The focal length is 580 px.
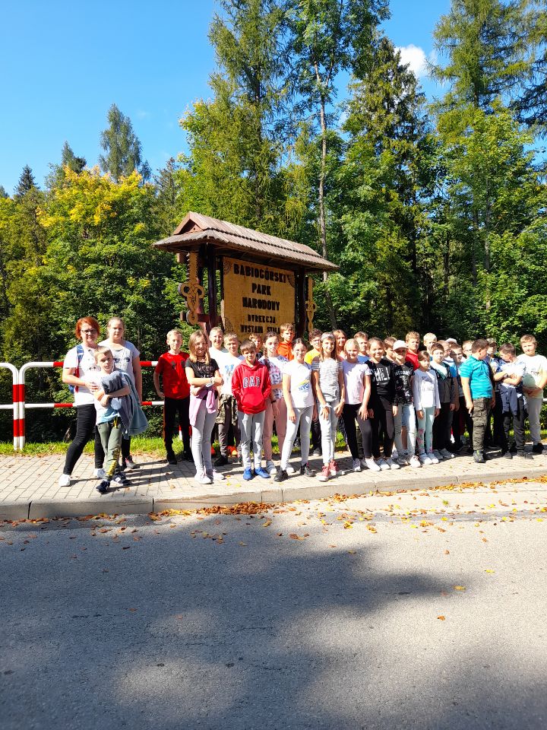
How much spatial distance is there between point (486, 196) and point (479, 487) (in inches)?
655

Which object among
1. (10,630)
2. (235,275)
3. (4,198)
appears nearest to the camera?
(10,630)

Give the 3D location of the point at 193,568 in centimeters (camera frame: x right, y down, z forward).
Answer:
(-60, 153, 438)

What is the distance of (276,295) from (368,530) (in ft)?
20.9

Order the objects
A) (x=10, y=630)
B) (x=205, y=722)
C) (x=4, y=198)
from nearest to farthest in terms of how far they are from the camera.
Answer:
(x=205, y=722) → (x=10, y=630) → (x=4, y=198)

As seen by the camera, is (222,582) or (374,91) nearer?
(222,582)

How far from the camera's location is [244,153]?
24.0 metres

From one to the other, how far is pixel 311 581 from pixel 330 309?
20.9 metres

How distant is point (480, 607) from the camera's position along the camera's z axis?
362cm

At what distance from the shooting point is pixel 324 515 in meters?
5.92

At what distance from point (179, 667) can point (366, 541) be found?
8.09 feet

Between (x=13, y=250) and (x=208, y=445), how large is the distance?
3275 cm

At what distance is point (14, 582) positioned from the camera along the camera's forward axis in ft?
13.5

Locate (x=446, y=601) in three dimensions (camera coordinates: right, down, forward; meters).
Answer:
(1.10, 1.51, 3.73)

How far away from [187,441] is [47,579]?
14.8 ft

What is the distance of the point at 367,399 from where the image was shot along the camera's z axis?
7910mm

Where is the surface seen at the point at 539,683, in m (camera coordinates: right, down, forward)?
(1.25, 1.50, 2.75)

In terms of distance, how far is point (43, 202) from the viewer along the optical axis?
136 ft

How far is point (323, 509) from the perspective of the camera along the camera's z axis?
6203 millimetres

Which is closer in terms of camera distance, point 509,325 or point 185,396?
point 185,396

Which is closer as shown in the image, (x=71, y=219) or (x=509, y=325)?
(x=509, y=325)

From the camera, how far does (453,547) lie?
15.9ft

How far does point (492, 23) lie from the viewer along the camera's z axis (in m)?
25.6
